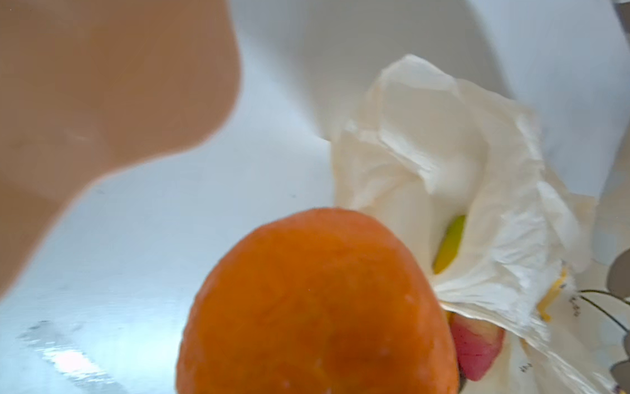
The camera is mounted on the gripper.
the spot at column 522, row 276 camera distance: 8 inches
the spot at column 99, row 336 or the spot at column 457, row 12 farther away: the spot at column 457, row 12
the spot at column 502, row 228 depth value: 7 inches
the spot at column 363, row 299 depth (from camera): 3 inches
